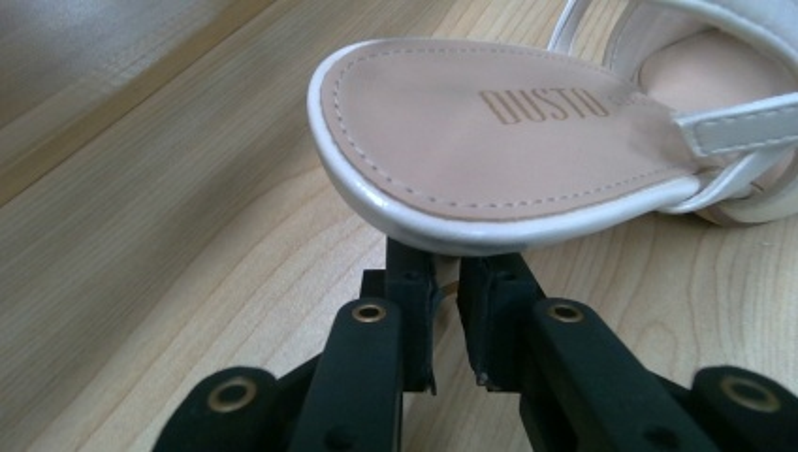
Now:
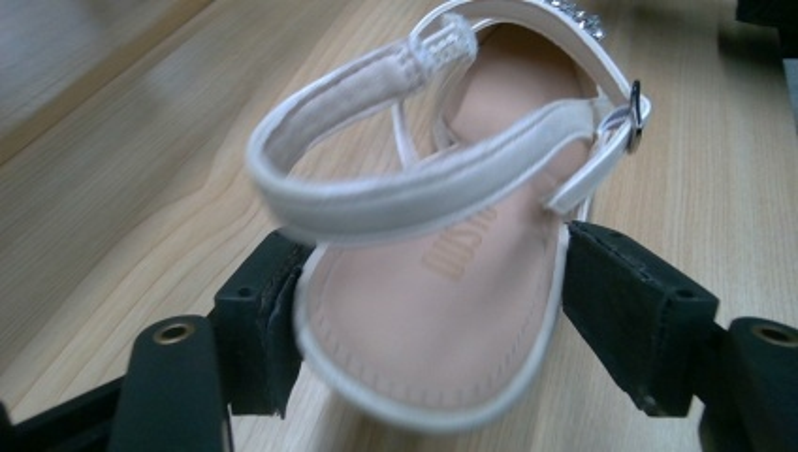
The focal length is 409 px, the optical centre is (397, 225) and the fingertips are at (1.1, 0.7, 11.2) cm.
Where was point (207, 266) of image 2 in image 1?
[334, 257]
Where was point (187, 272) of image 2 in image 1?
[310, 262]
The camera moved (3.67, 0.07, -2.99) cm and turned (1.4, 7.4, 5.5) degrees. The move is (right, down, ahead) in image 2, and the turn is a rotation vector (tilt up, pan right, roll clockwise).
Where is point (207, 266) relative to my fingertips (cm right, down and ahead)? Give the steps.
Same point in image 1: (334, 257)
Lens distortion: small
Corrected for the turn = (334, 257) rotated by (-1.4, -7.4, -5.5) degrees = (282, 277)
Disparity in x = 282 − 207 = 75 px
Pixels from centre = 282 − 397 = -115 px
Depth = (focal length × move right − pixels from centre × move ahead) / disparity = (409 × 3.67 − (-115) × (-2.99)) / 75 = (1501.03 − 343.85) / 75 = 1157.18 / 75 = 15.4 cm
Right of the camera = (x − centre x) × depth / focal length = (207 − 397) × 15.4 / 409 = -7.2 cm
Down from the camera = (y − centre y) × depth / focal length = (266 − 225) × 15.4 / 409 = 1.5 cm
From the fingertips = (right, down, depth) − fingertips = (-7.2, 1.5, 15.4) − (1.1, 0.7, 11.2) = (-8.3, 0.8, 4.2) cm
Between the fingers? no
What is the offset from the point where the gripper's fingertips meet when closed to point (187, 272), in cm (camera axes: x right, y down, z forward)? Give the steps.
Same point in image 1: (310, 262)
Lens distortion: small
Corrected for the turn = (310, 262) rotated by (-1.4, -7.4, -5.5) degrees = (257, 285)
Disparity in x = 257 − 187 = 70 px
Pixels from centre = 257 − 397 = -140 px
Depth = (focal length × move right − pixels from centre × move ahead) / disparity = (409 × 3.67 − (-140) × (-2.99)) / 70 = (1501.03 − 418.6) / 70 = 1082.43 / 70 = 15.5 cm
Right of the camera = (x − centre x) × depth / focal length = (187 − 397) × 15.5 / 409 = -8.0 cm
Down from the camera = (y − centre y) × depth / focal length = (272 − 225) × 15.5 / 409 = 1.8 cm
From the fingertips = (right, down, depth) − fingertips = (-8.0, 1.8, 15.5) − (1.1, 0.7, 11.2) = (-9.1, 1.1, 4.3) cm
Between the fingers? no
